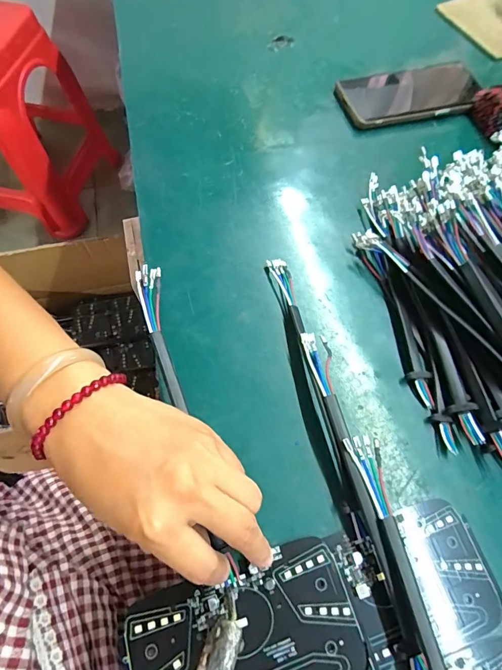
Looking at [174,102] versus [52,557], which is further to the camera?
[174,102]

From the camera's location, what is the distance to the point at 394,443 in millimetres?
284

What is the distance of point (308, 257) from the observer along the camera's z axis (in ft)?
1.149

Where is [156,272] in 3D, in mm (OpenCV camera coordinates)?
(-71, -46, 293)

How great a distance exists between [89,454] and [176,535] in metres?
0.060

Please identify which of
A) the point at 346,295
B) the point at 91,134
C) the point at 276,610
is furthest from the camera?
the point at 91,134

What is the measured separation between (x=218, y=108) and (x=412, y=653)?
0.490 m

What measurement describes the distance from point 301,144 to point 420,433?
307mm

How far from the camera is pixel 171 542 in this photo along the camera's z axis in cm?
18.4

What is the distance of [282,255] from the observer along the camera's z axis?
1.138ft

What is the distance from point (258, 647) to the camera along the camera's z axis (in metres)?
0.226

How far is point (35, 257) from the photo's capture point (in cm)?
73.2

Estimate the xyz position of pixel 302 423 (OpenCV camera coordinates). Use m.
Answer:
(0.038, 0.065, 0.286)

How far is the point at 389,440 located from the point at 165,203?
0.910 ft

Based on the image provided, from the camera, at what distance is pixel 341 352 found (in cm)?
31.2

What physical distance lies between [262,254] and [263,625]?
267 mm

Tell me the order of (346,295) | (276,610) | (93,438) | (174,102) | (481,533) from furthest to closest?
(174,102) > (346,295) > (481,533) > (276,610) > (93,438)

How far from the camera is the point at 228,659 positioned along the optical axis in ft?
0.637

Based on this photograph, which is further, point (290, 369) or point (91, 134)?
point (91, 134)

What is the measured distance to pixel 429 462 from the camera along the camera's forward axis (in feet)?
0.917

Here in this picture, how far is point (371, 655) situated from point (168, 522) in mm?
153

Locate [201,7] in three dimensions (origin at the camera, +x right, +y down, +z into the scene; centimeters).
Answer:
(-6.4, -42.7, 51.2)

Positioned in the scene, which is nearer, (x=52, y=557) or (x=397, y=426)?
(x=397, y=426)
